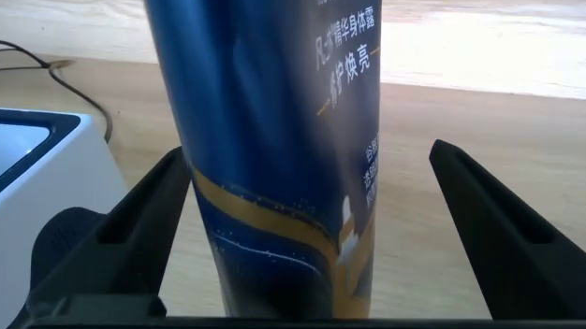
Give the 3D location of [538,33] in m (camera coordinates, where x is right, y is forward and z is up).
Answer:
(0.254, 0.317, 0.136)

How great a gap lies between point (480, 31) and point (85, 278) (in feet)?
1.314

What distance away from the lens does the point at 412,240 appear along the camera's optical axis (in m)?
0.191

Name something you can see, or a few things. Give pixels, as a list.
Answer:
- tube [273,136]

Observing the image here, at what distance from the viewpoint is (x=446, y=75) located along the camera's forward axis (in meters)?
0.373

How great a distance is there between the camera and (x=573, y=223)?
208mm

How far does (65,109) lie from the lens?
34.7 cm

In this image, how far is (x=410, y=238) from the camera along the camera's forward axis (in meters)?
0.192

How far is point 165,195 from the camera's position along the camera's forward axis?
0.311 ft

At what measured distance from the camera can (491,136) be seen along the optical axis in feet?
0.939

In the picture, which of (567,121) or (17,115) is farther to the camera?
(567,121)

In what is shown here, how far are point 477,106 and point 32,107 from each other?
50.8cm

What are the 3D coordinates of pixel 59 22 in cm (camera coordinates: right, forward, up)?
(-36.9, 48.2, 22.5)

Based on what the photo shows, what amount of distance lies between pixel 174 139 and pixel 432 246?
0.776 feet

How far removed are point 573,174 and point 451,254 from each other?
151 mm

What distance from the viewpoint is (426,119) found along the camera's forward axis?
31.1 cm

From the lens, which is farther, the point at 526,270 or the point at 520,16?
the point at 520,16
